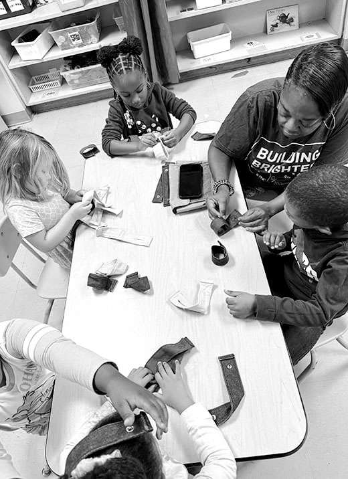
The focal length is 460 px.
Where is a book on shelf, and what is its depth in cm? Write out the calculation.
Position in the image: (282, 19)
Edge pixels: (267, 25), (298, 13)
Span in the image = sqrt((298 - 267)^2 + (25 - 13)^2) = 33 px
Real span ≈ 19.4 cm
Depth = focal length * real span / span in the image = 460 * 19.4 / 33 = 270.4 cm
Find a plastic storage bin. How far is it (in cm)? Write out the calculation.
Position in the image: (77, 31)
Edge pixels: (53, 37), (100, 23)
Span in the image = sqrt((100 - 53)^2 + (37 - 23)^2) = 49 px
Real span ≈ 27.5 cm
Depth = focal length * real span / span in the image = 460 * 27.5 / 49 = 258.2 cm
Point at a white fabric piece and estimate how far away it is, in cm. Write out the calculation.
Position in the image: (124, 235)
Edge pixels: (96, 229), (150, 242)
Span in the image = sqrt((150 - 96)^2 + (242 - 229)^2) = 56 px
Real span ≈ 16.5 cm
Depth = focal length * real span / span in the image = 460 * 16.5 / 56 = 135.5 cm
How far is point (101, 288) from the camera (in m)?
1.276
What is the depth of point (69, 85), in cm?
282.5
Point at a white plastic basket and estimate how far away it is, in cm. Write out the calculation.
Position in the image: (210, 40)
Edge pixels: (190, 45), (231, 33)
Span in the image = sqrt((231 - 190)^2 + (45 - 33)^2) = 43 px
Real span ≈ 25.1 cm
Depth = focal length * real span / span in the image = 460 * 25.1 / 43 = 268.5 cm
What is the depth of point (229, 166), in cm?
145.9
